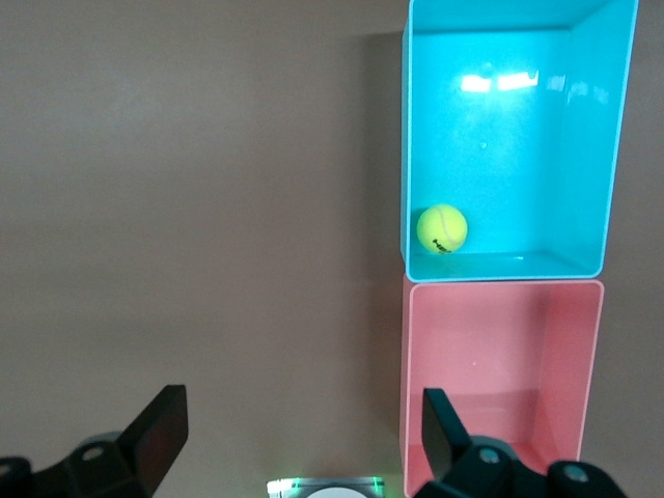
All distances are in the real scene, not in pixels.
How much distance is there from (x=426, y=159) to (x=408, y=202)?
110 mm

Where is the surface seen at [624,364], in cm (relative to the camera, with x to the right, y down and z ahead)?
(45.1, 17.8, 61.9)

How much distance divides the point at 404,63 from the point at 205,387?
0.552 m

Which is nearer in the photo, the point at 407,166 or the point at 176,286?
the point at 407,166

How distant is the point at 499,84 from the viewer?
20.96 inches

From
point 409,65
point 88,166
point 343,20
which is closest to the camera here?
point 409,65

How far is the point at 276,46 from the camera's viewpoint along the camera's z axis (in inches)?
20.45

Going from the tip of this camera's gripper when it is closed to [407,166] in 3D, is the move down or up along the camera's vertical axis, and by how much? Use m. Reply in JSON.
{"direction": "up", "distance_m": 0.159}

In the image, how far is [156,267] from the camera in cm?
58.5

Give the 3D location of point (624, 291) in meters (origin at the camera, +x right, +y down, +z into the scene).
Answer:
(0.431, 0.060, 0.592)

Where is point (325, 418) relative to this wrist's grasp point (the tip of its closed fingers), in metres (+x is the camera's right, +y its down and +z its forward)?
(-0.004, 0.210, 0.479)

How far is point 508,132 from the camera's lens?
0.546m

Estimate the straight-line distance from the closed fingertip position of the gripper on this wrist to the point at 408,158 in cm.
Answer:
36.0

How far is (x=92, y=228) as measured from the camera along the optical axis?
57.2 cm

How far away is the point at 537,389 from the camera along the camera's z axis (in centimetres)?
63.3

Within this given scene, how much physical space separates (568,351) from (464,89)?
0.393 metres

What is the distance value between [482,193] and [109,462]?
0.550 m

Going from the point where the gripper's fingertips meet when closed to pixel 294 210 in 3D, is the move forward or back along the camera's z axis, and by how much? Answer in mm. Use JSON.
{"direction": "forward", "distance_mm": 404}

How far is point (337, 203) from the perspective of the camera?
56.6 cm

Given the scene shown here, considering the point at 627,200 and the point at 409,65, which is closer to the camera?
the point at 409,65

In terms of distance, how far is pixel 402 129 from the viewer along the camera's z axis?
0.542 meters

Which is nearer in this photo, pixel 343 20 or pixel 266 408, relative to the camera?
pixel 343 20

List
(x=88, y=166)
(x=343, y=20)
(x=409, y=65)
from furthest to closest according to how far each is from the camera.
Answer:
(x=88, y=166)
(x=343, y=20)
(x=409, y=65)

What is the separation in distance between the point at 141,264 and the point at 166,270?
0.122ft

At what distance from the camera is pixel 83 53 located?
52.0 centimetres

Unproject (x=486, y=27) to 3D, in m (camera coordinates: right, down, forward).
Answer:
(0.194, -0.286, 0.509)

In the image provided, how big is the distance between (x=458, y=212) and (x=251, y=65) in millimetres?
332
